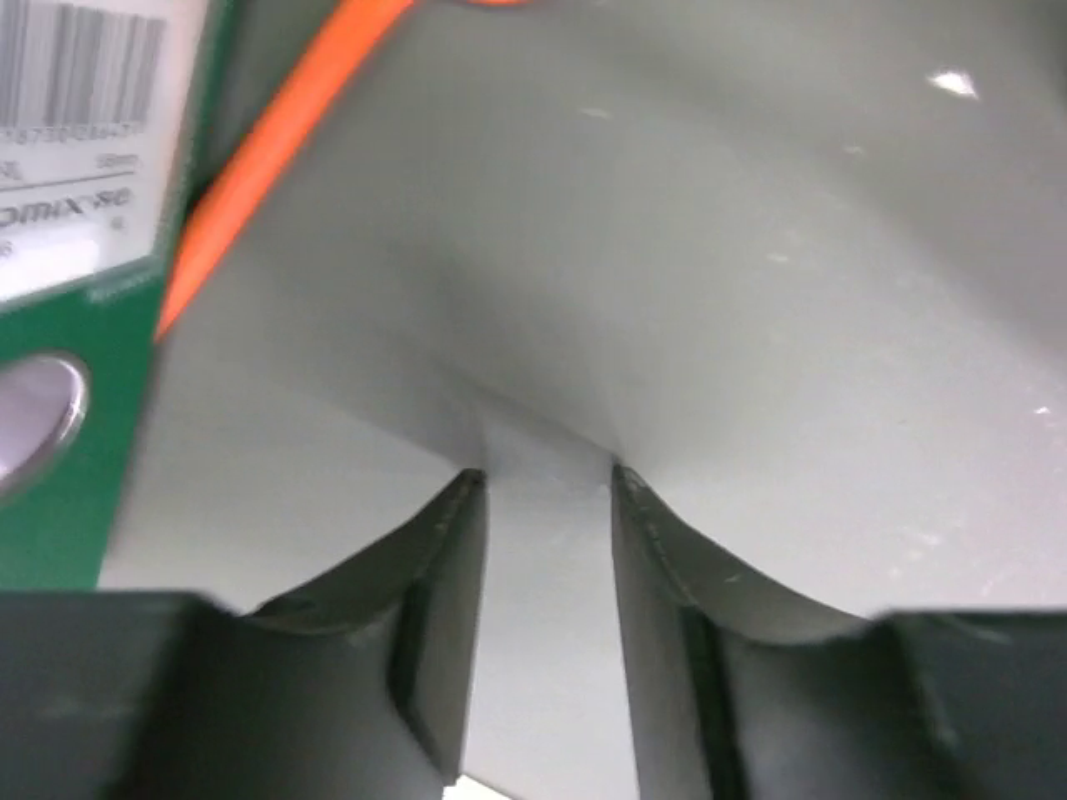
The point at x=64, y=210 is 41 mm above the work surface.
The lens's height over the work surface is 124 mm.
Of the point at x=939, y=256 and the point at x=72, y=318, the point at x=72, y=318 is higher.
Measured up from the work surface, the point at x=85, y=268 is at 35 mm.
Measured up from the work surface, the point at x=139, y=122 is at 28 mm.
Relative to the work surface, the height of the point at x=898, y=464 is 0 mm.
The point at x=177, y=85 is 21 mm above the work surface.
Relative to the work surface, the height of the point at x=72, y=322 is 36 mm.
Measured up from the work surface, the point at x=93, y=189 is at 36 mm.
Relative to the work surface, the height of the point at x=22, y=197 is 47 mm.
